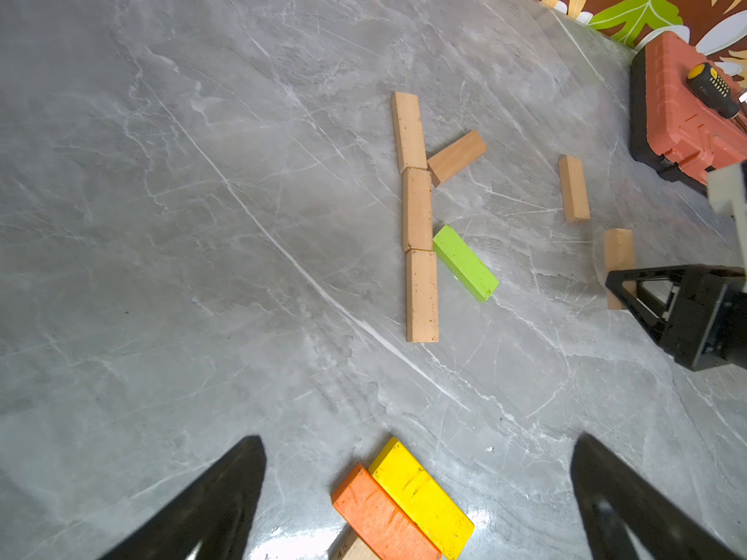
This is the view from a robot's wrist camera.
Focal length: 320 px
**How far is the slanted plain plank located at (618, 238) from my fingertips in centimeters?**
I'd put it at 31.7 cm.

**How far is the green block located at (459, 258) from my fingertips in centimeters?**
I'd put it at 21.6 cm.

**How far is the smooth plain-wood plank located at (456, 156) from my fingertips in centimeters?**
I'd put it at 28.1 cm.

